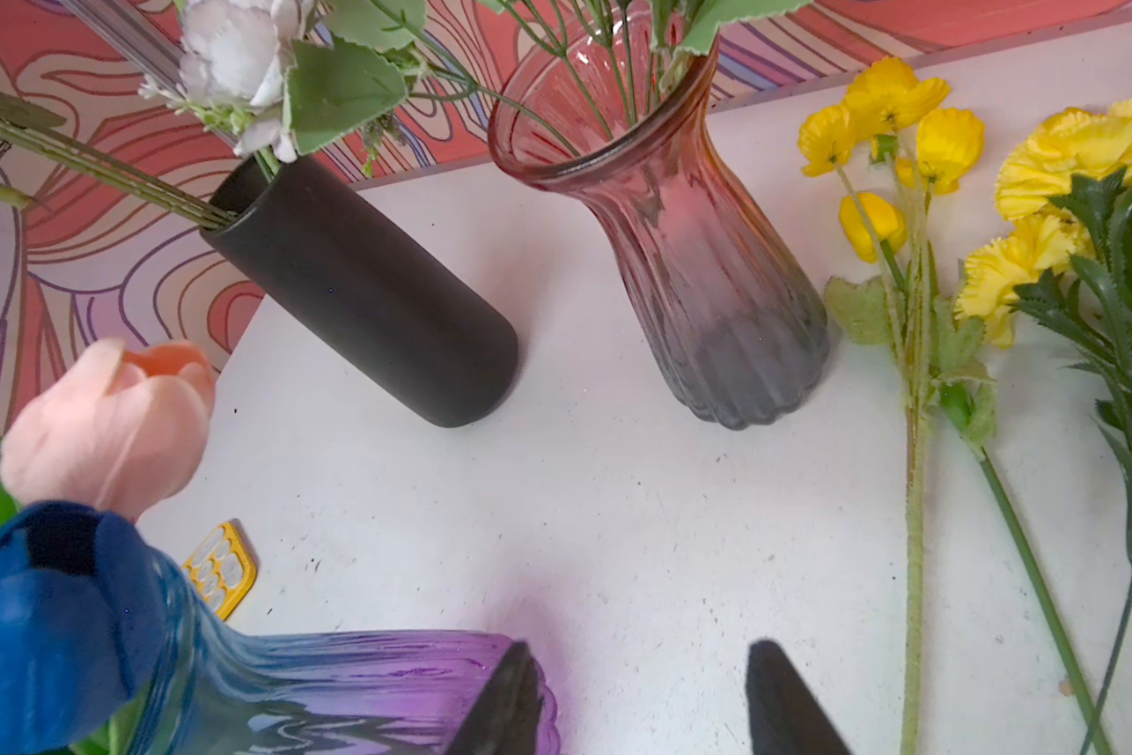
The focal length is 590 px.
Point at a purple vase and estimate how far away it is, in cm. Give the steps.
Pixel: (723, 295)
Endpoints: (579, 40), (739, 428)
Size in pixels = √((739 − 579)² + (428 − 40)²) = 420 px
Real size ≈ 21.5 cm
Depth = focal length × real size / size in pixels = 590 × 21.5 / 420 = 30.2 cm
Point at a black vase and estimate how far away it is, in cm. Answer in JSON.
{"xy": [312, 243], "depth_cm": 35.4}
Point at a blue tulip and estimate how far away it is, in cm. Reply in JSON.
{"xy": [47, 643], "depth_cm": 10.9}
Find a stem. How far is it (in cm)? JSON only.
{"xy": [993, 478], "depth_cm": 29.3}
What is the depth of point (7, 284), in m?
0.58
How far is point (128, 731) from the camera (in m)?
0.15
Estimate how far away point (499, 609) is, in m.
0.38
